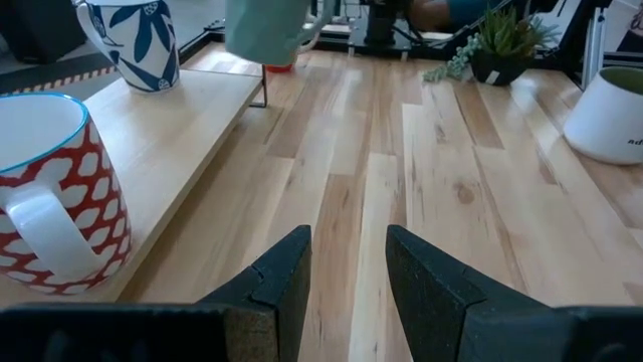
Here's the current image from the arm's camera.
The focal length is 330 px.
1. Give the along-axis distance from the fingertip plane to the white handle at pixel [36, 212]. A rough figure will do.
3 centimetres
2. Give the along-axis distance from the fingertip plane to the mug at pixel [65, 245]. A rough figure will do.
3 centimetres
3. Need to know: does aligning with the white handle at pixel [36, 212] require a leftward move of the jaws? (Y/N)
Y
4. What horizontal-and-vertical displacement aligns the gripper with the mug at pixel [65, 245]? A rough figure will do.
left by 13 centimetres and down by 2 centimetres
